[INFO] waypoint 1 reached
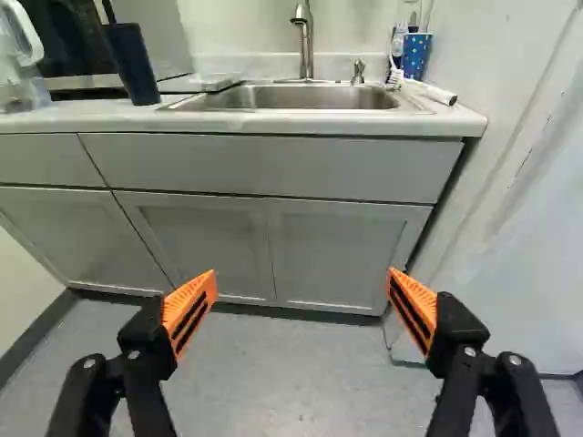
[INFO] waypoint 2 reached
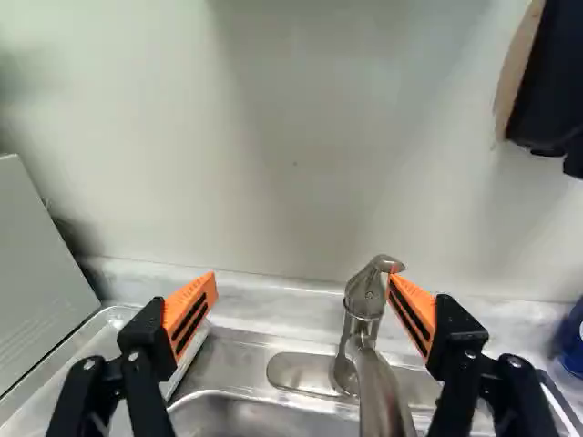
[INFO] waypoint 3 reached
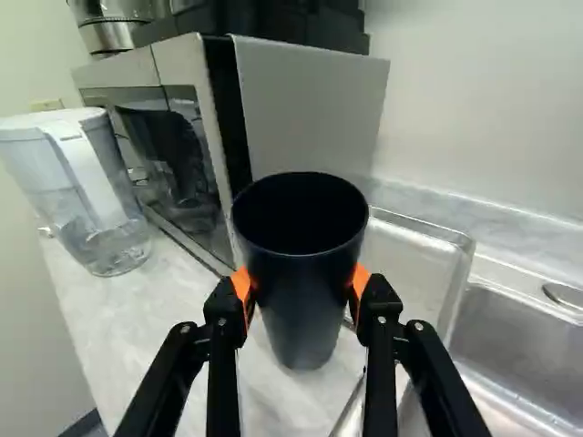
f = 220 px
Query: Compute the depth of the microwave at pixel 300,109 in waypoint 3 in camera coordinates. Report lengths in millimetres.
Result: The depth is 257 millimetres.
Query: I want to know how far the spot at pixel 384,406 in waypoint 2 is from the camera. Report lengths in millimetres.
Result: I'd estimate 136 millimetres.
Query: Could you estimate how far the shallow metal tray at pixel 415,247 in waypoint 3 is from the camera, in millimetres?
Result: 459 millimetres from the camera.
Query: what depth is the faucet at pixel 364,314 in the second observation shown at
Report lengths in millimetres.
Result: The faucet at pixel 364,314 in the second observation shown sits about 246 millimetres away.
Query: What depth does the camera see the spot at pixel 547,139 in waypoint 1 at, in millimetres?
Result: The camera is 320 millimetres from the spot at pixel 547,139 in waypoint 1.
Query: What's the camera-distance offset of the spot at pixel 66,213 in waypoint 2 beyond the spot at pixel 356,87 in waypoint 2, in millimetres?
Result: That's about 162 millimetres.
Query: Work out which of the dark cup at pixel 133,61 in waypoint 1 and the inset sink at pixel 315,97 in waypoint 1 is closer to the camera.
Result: The dark cup is closer.
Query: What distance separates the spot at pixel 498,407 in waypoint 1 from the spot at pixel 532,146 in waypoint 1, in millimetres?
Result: Just about 422 millimetres.
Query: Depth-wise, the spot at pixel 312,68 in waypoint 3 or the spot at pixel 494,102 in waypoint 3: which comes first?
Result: The spot at pixel 312,68 in waypoint 3 sits closer.
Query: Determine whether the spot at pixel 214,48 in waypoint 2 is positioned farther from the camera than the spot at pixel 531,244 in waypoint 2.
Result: No.
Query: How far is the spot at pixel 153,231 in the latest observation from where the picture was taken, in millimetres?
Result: 511 millimetres.
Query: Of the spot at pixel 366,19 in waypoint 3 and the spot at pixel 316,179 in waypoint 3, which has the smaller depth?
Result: The spot at pixel 316,179 in waypoint 3 is nearer the lens.
